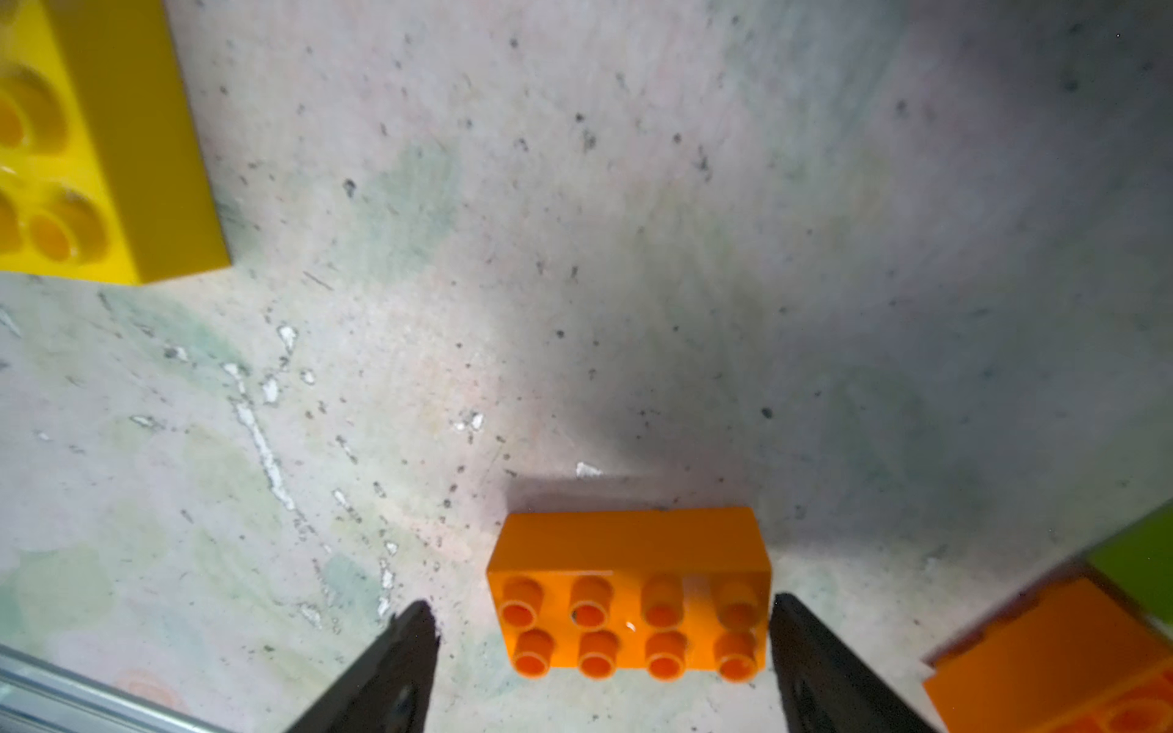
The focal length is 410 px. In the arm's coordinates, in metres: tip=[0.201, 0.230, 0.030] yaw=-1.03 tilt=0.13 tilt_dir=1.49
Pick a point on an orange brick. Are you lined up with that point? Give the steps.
Orange brick: pixel (630, 594)
Where the gripper would land: (594, 612)
Error right in the picture ≈ 0.008 m
Error up in the picture ≈ 0.006 m
Picture right, in the arm's axes = (cos(yaw), sin(yaw)) = (cos(-1.03), sin(-1.03)) = (0.515, -0.857)
Picture up, in the arm's axes = (-sin(yaw), cos(yaw)) = (0.857, 0.515)
Move = error right · picture right + error up · picture up = 0.008 · (0.515, -0.857) + 0.006 · (0.857, 0.515) = (0.009, -0.004) m
Target = tip + move = (0.201, 0.230) + (0.009, -0.004) = (0.210, 0.226) m
Distance to move = √(0.009² + (-0.004)²) = 0.010 m
Lined up (within 0.02 m)? 0.010 < 0.02, so yes
